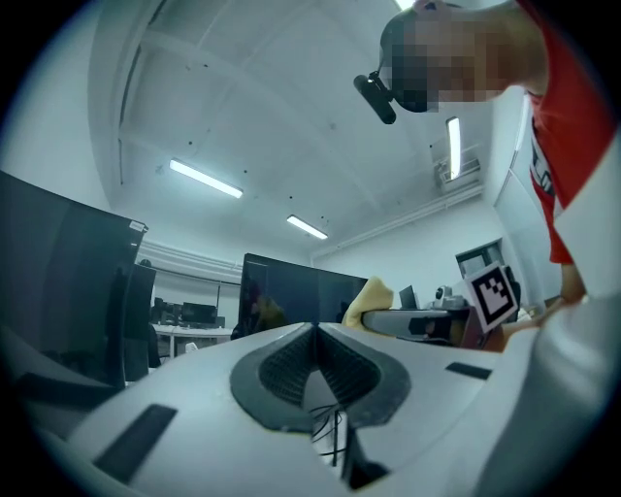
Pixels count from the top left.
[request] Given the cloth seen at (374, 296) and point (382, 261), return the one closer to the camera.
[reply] The cloth seen at (374, 296).
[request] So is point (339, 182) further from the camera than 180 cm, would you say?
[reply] Yes.
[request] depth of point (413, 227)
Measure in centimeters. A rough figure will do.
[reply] 313 cm.
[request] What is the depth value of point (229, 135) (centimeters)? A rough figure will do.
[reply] 179 cm.
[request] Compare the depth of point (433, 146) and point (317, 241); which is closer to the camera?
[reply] Point (433, 146).
